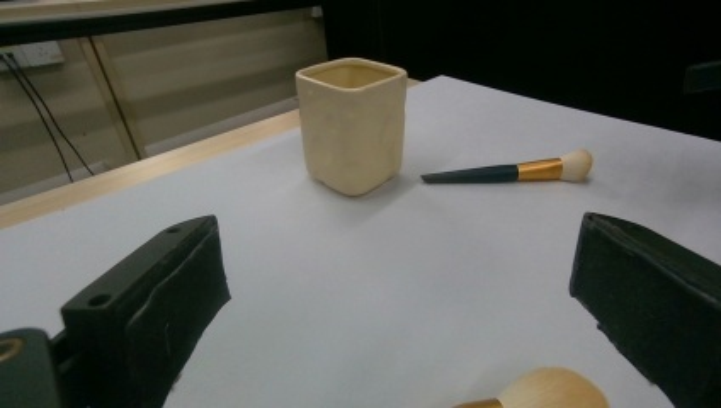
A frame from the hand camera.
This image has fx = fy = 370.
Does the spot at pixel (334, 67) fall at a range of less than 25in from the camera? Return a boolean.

true

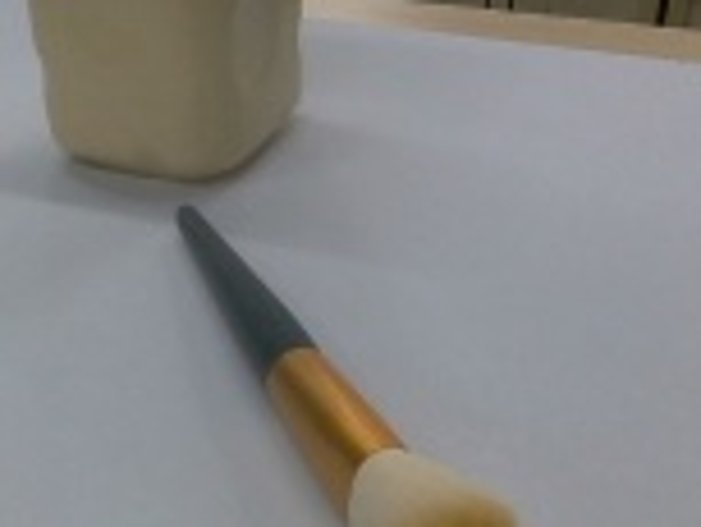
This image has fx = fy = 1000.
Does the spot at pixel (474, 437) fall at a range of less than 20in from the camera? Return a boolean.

true

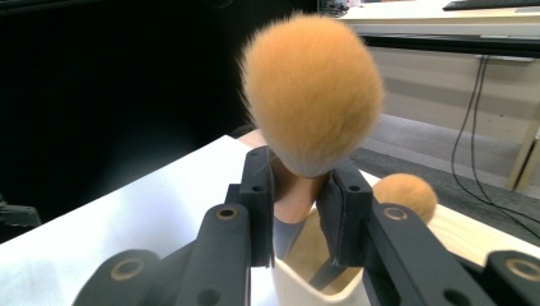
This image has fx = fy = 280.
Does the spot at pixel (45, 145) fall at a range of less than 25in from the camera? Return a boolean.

false

